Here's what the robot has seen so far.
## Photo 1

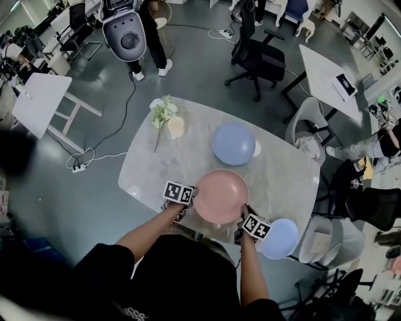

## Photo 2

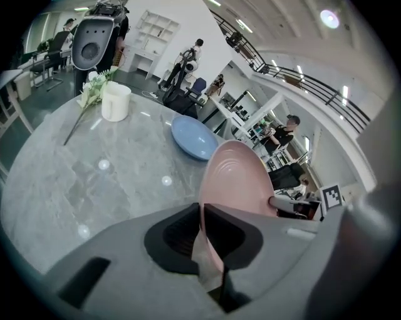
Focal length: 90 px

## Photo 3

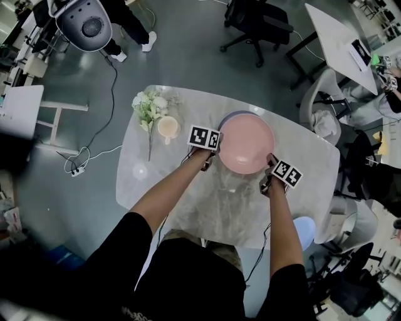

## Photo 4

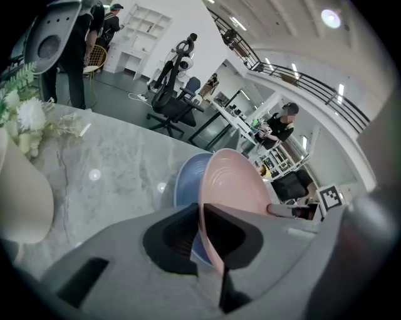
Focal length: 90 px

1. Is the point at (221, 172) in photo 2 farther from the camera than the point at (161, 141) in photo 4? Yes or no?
no
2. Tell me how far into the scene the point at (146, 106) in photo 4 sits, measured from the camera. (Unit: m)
1.45 meters
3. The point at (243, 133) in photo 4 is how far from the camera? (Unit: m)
1.14 meters
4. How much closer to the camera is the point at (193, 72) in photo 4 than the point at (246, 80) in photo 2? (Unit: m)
2.18 meters
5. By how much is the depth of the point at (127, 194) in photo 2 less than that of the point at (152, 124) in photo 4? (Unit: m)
1.10 meters
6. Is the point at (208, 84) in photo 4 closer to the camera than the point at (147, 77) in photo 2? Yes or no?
no
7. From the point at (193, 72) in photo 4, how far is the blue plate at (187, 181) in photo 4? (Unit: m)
3.35 meters
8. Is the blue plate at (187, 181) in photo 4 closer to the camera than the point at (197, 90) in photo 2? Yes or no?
yes
